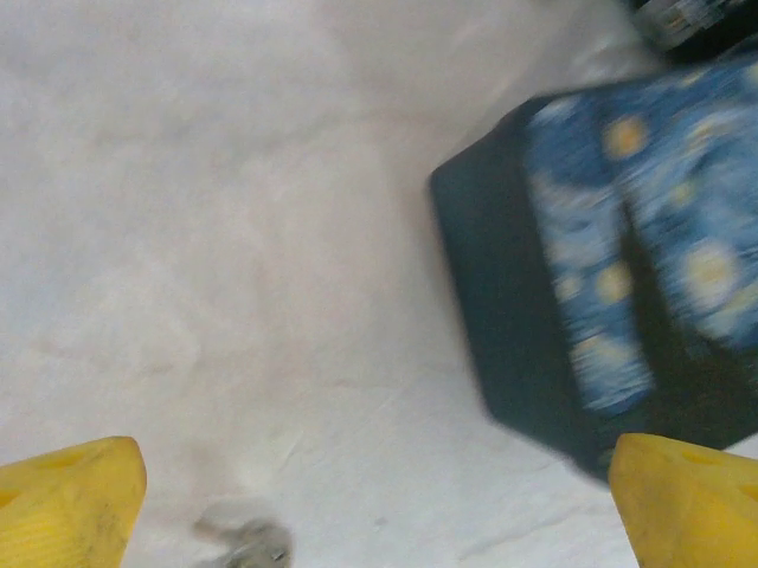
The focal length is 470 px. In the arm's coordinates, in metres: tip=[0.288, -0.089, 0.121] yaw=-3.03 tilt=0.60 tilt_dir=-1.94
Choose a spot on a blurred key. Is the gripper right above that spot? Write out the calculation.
Blurred key: pixel (243, 546)
Where the gripper would land: (298, 388)
Offset right in the picture ≈ -0.021 m
Offset up in the picture ≈ -0.063 m
Picture right, in the arm's axes = (cos(yaw), sin(yaw)) = (cos(-3.03), sin(-3.03)) = (-0.994, -0.111)
Picture up, in the arm's axes = (-sin(yaw), cos(yaw)) = (0.111, -0.994)
Move = offset right × picture right + offset up × picture up = -0.021 × (-0.994, -0.111) + (-0.063) × (0.111, -0.994) = (0.014, 0.065) m
Target = tip + move = (0.288, -0.089) + (0.014, 0.065) = (0.302, -0.024) m
Distance to move = √(0.014² + 0.065²) = 0.066 m
Lined up (within 0.02 m)? 0.066 ≥ 0.02, so no
